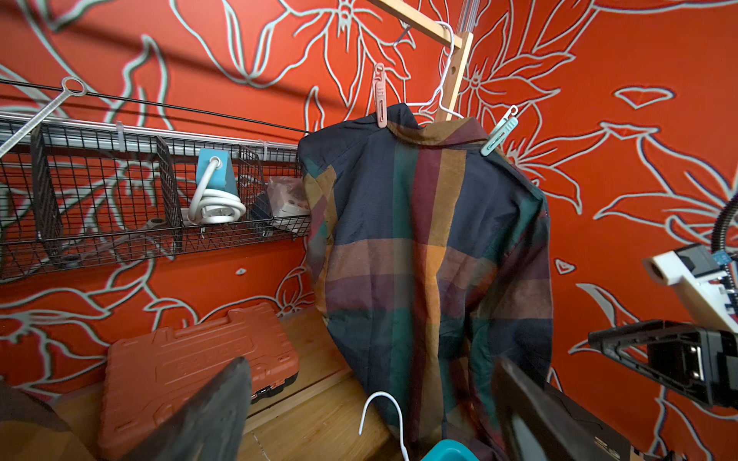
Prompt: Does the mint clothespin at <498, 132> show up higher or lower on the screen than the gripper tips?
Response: In the picture, the mint clothespin at <498, 132> appears higher than the gripper tips.

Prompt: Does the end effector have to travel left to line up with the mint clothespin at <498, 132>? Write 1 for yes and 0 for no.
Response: 0

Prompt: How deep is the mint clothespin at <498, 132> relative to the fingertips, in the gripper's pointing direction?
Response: 314 mm more.

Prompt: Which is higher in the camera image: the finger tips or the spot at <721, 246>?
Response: The spot at <721, 246> is higher in the camera image.

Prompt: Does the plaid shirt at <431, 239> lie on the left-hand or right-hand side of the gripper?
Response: The answer is right.

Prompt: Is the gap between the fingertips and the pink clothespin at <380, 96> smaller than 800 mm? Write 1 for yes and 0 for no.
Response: 1

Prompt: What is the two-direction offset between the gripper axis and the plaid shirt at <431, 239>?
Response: The sideways and vertical offset from the gripper's axis to the plaid shirt at <431, 239> is 81 mm to the right and 94 mm down.

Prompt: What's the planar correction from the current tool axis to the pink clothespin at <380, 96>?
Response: Move 9 mm to the right and 73 mm up.

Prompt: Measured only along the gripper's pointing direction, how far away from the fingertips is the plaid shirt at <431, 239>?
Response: 252 mm ahead.

